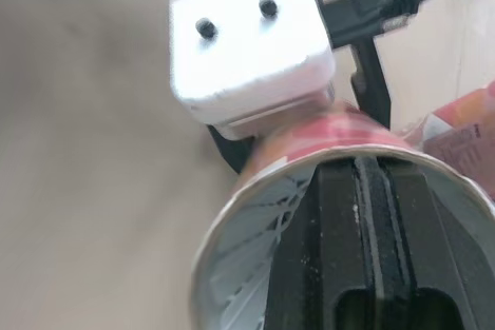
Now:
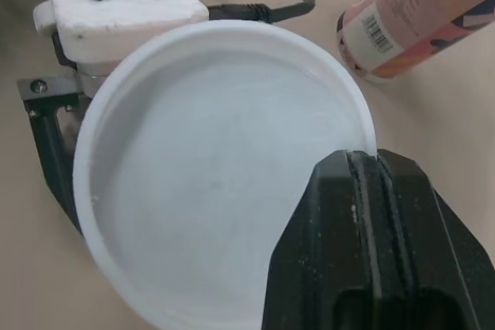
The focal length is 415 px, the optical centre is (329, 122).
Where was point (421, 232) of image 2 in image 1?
on the gripper
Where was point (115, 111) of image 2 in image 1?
moved
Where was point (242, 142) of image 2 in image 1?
out of view
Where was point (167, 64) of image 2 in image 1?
moved
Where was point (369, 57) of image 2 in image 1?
hidden
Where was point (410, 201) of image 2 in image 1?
on the gripper
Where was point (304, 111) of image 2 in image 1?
out of view
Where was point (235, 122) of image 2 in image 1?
out of view
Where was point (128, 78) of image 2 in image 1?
moved
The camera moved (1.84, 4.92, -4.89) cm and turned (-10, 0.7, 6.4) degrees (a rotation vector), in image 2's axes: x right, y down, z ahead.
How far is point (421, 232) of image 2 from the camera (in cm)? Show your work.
Match in image 1: it moves with the camera, so can't triangulate
Depth ≈ 6.4 cm
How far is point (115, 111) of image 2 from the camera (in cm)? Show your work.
Match in image 1: it moved, so can't triangulate
Depth ≈ 9.0 cm
